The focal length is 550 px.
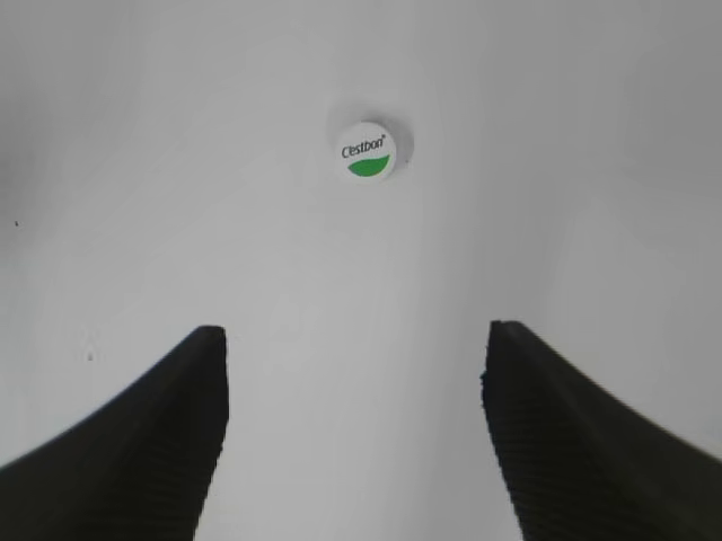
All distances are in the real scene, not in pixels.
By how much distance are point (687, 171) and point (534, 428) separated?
0.230 m

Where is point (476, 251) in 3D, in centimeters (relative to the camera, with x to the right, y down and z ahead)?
(5.7, 0.1, 28.1)

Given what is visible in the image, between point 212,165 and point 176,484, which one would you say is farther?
point 212,165

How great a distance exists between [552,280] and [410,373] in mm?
88

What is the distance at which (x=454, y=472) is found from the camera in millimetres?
299

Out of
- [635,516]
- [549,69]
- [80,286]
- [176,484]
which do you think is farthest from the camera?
[80,286]

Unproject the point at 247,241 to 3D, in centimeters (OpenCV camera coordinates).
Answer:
(-6.0, -0.4, 28.6)

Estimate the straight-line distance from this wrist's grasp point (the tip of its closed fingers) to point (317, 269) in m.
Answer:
0.167

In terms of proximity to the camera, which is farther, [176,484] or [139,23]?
[139,23]

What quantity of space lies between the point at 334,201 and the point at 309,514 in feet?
0.568

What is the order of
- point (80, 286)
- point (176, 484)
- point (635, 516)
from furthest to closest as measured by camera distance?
point (80, 286) > point (176, 484) > point (635, 516)

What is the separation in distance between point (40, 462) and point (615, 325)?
0.893ft

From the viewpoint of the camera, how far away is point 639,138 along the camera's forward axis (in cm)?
27.0

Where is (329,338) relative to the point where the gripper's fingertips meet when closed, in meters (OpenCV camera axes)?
(-0.017, 0.021, 0.171)

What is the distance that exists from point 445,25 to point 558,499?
0.232 meters

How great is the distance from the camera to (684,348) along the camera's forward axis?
284mm

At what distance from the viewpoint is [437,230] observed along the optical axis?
28.1 cm

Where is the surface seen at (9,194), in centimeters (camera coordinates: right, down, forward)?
(-18.3, -2.9, 28.8)

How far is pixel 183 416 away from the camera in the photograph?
94 millimetres

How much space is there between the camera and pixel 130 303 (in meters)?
0.294

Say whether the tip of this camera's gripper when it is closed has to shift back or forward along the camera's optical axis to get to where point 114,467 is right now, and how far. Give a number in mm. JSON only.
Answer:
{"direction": "back", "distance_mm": 51}

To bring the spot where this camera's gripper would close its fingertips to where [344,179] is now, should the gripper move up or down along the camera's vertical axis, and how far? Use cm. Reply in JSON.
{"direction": "up", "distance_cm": 6.1}

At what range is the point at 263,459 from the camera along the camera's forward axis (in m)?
0.303

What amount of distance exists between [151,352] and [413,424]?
5.71 inches

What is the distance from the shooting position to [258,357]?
0.295 metres

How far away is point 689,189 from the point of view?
0.893 feet
